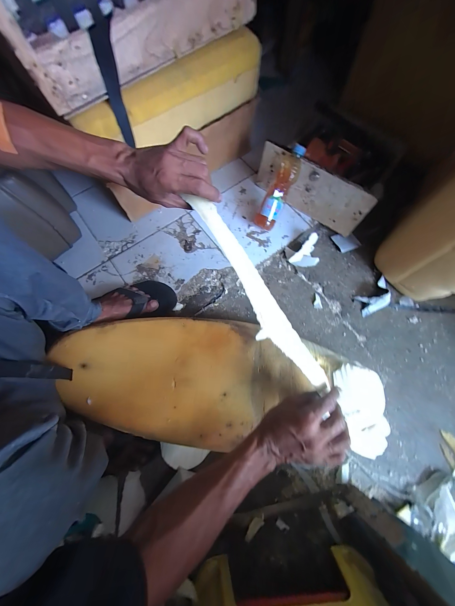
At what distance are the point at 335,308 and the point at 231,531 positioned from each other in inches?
23.35

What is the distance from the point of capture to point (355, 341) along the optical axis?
609 mm

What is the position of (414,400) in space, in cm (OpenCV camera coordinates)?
(48.0, 25.1, 55.7)

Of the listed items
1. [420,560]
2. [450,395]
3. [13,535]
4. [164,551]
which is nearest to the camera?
[13,535]

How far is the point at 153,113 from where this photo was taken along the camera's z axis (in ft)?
1.65

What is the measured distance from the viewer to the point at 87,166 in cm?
30.3

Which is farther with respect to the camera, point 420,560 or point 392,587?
point 392,587

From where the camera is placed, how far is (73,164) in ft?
0.99

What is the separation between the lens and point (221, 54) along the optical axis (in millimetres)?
503

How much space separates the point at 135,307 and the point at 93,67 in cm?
47.9

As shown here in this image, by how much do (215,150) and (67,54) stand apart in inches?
15.92

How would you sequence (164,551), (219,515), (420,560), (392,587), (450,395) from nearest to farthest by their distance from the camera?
(164,551), (219,515), (420,560), (392,587), (450,395)

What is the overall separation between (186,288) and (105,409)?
0.36 meters

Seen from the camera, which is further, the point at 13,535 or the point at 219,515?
the point at 219,515

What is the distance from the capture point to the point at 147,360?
49.7cm

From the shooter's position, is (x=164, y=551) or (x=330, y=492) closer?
(x=164, y=551)

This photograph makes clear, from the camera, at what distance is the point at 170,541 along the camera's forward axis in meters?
0.25

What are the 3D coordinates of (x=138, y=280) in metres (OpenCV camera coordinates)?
(-0.266, -0.067, 0.649)

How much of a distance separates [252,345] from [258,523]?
0.37 m

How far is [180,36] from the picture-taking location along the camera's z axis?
1.404 feet

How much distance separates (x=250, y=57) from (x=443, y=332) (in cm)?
89.9

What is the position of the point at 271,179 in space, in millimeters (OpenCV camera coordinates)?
(143, -405, 708)

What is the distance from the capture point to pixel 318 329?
0.62m
